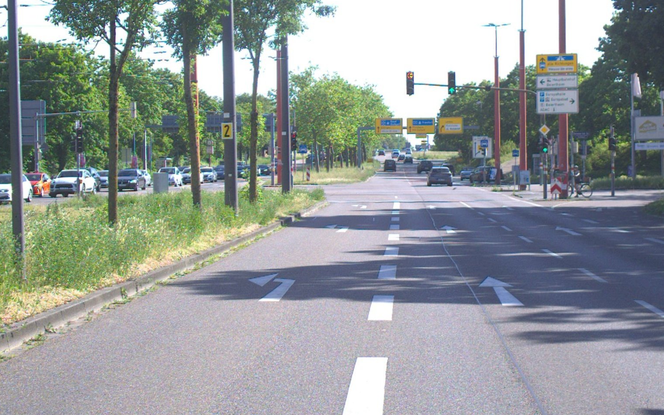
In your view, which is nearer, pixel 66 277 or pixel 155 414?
pixel 155 414

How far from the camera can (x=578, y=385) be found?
10.8 meters

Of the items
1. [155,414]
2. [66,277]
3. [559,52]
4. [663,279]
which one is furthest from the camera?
[559,52]

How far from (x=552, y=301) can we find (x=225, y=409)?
8.61 meters

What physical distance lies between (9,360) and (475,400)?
153 inches

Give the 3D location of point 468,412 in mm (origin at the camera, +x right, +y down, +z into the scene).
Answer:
(871, 1299, 9550)

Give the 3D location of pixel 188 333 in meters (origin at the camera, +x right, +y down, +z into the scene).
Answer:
(-1.33, 1.16, 13.81)

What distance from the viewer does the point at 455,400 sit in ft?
32.9

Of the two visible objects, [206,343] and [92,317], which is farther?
[92,317]

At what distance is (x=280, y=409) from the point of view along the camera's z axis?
962cm

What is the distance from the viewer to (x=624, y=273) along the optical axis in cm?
2238

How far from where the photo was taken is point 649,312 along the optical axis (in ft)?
53.3

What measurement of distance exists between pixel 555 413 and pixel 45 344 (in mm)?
5078

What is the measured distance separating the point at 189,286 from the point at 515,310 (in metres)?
4.70

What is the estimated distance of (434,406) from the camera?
9758 mm

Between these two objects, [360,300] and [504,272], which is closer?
[360,300]

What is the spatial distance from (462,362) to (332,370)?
3.64 ft

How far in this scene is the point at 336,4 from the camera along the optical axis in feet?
132

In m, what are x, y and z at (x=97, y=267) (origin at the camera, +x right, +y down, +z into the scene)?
(-2.57, 0.65, 16.27)

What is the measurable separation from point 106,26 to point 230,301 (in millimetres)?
6448

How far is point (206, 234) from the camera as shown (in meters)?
25.4

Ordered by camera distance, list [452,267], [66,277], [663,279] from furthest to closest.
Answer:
1. [452,267]
2. [663,279]
3. [66,277]

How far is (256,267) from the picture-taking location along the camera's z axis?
2284cm
